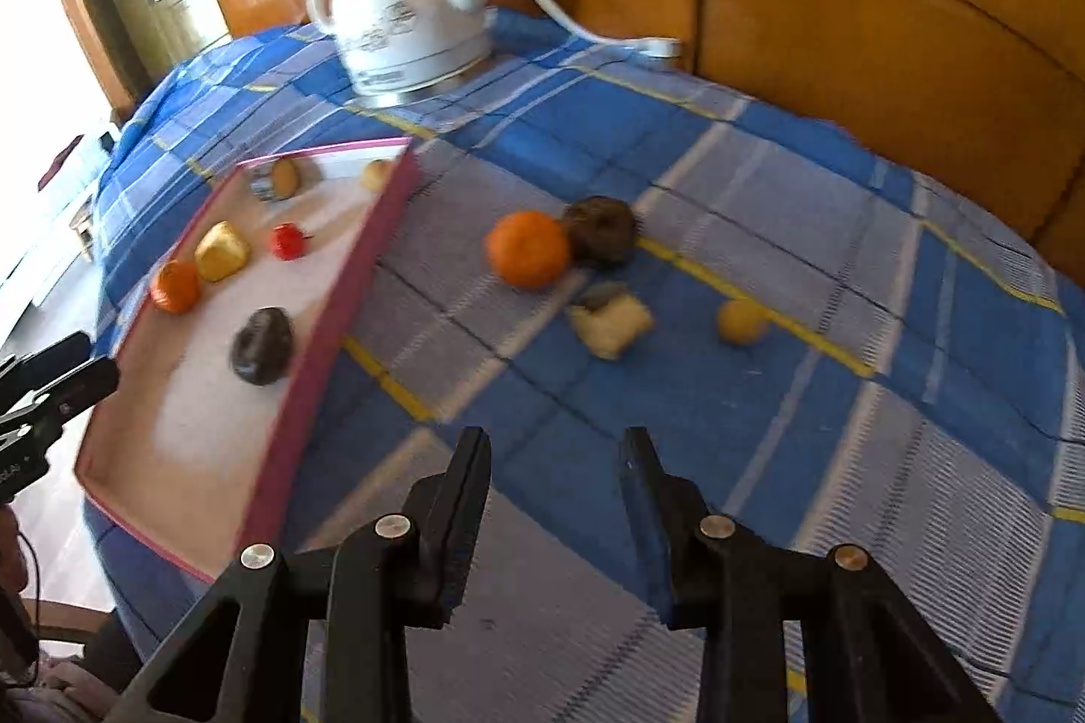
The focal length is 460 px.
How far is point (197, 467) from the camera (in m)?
0.195
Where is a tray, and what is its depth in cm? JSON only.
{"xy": [192, 454], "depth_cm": 20.0}
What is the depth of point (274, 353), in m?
0.210
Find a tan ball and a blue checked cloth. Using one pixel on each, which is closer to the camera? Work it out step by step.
Tan ball: pixel (743, 322), depth ≈ 21.5 cm
Blue checked cloth: pixel (938, 407), depth ≈ 18.7 cm
Depths: 18.7 < 21.5
Answer: blue checked cloth
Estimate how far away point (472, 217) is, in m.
0.286
